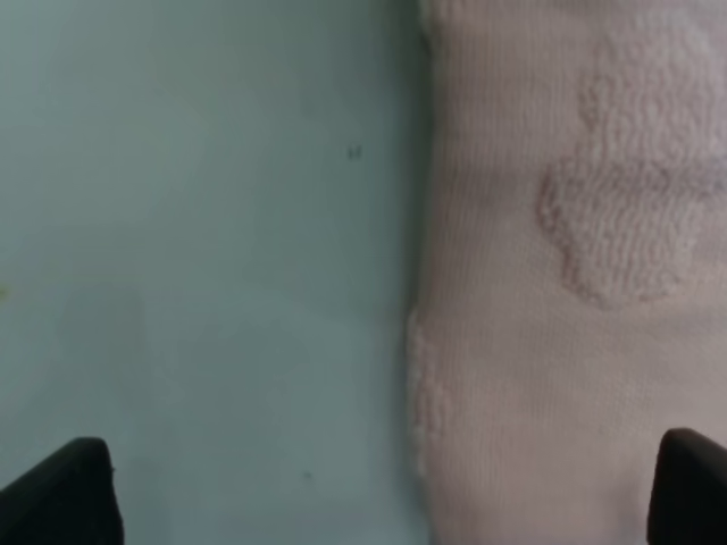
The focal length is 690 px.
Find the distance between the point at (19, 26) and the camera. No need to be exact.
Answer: Approx. 0.12 m
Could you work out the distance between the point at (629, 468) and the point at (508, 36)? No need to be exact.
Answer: Approx. 0.09 m
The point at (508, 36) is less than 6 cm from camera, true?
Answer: No
